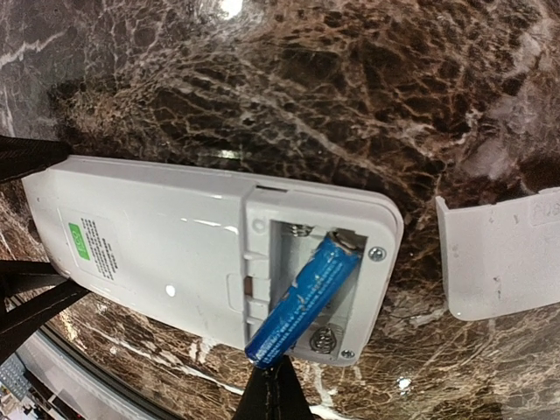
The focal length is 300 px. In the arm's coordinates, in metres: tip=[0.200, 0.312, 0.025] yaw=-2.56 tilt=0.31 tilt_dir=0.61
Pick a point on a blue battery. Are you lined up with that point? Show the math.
Blue battery: pixel (335, 258)
Spot straight below the gripper: (283, 337)
Offset right in the image ≈ 0.016 m
Offset up in the image ≈ 0.049 m
Image right, in the arm's axes = (cos(yaw), sin(yaw)) = (cos(-2.56), sin(-2.56)) = (-0.836, -0.549)
Image up, in the arm's axes = (-sin(yaw), cos(yaw)) = (0.549, -0.836)
Move = offset right · image right + offset up · image up = 0.016 · (-0.836, -0.549) + 0.049 · (0.549, -0.836) = (0.014, -0.050) m
Target = tip + move = (0.200, 0.312) + (0.014, -0.050) = (0.214, 0.262) m
Distance to move = √(0.014² + (-0.050)²) = 0.052 m
Lined up (within 0.02 m)? 0.052 ≥ 0.02, so no
